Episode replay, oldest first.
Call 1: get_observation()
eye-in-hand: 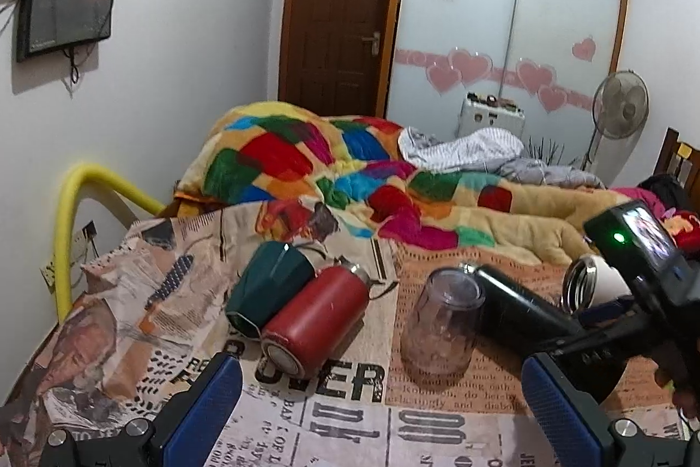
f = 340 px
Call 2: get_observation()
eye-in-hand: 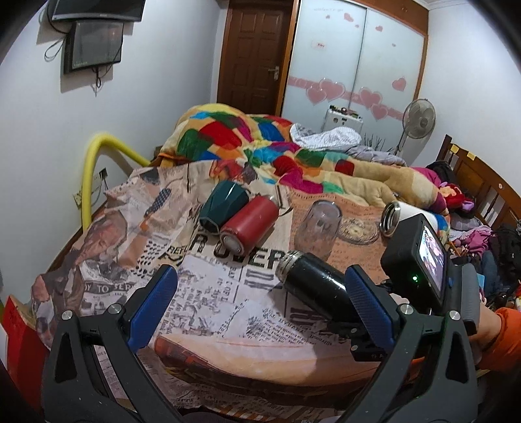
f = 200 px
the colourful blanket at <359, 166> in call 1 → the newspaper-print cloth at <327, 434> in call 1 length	76.7 cm
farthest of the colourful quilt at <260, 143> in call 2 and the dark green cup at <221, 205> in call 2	the colourful quilt
